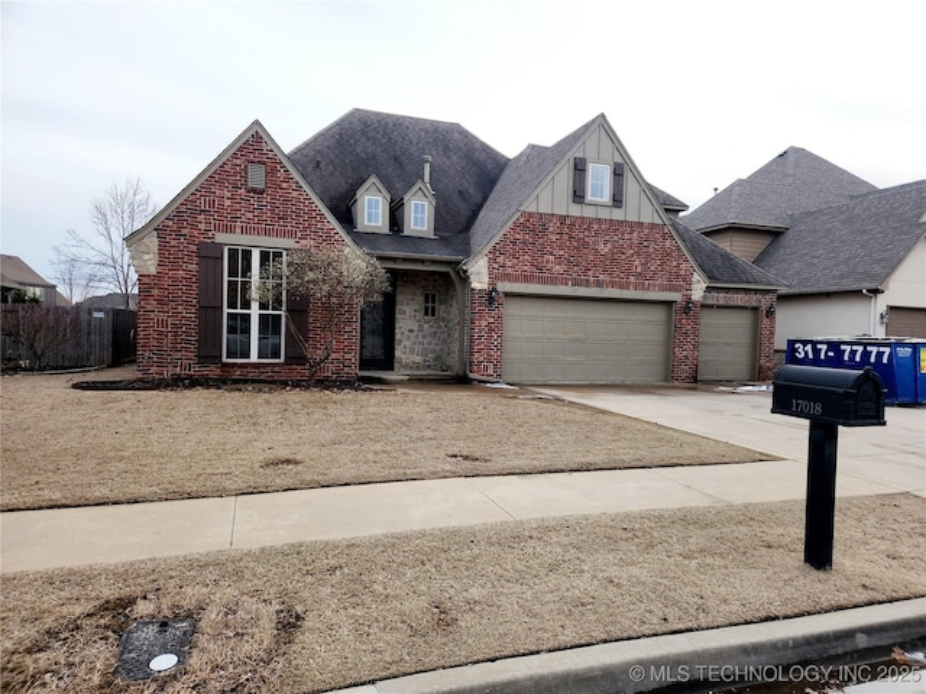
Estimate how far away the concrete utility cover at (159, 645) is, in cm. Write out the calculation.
Opposite edges: (119, 646), (190, 646)
Physical size ≈ 32.1 cm
Size in the image = 190 - 119 = 71 px
Focal length ≈ 610 px
Depth = focal length * physical size / size in the image = 610 * 32.1 / 71 = 275.8 cm
